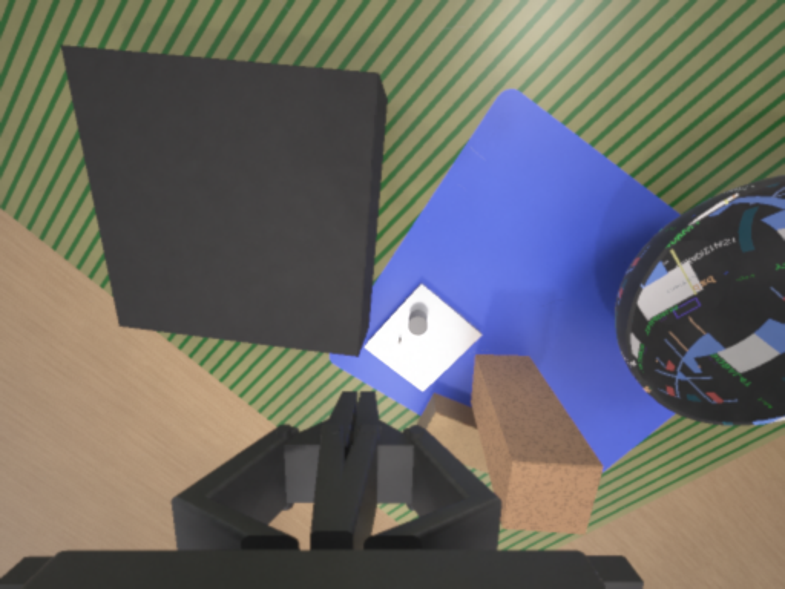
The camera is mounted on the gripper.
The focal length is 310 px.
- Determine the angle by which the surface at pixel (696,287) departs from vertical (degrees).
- 90 deg
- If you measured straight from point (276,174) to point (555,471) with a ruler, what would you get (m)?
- 0.236 metres
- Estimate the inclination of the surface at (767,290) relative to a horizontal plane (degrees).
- 44 deg
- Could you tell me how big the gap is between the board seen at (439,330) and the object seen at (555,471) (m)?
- 0.012 metres
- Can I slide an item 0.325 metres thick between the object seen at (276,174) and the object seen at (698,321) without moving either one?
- No
